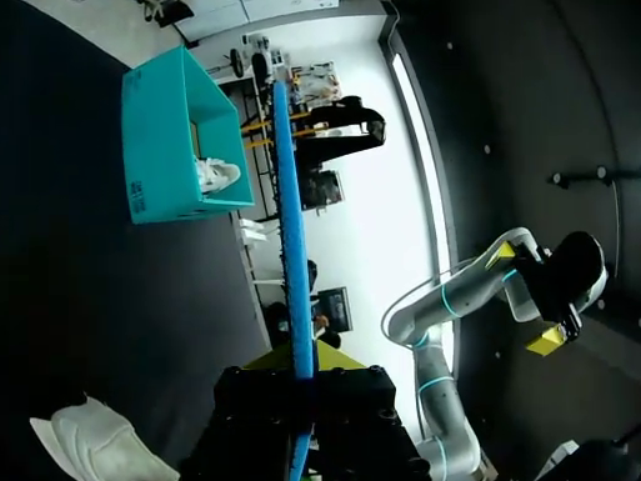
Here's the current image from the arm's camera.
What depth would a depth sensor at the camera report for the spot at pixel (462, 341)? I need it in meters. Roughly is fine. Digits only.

3.1

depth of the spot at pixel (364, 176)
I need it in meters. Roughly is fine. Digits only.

3.2

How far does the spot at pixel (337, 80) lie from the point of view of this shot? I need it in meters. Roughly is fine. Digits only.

3.1

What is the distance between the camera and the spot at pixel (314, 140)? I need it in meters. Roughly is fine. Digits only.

2.3

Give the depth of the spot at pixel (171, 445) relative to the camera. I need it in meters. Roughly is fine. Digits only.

0.3

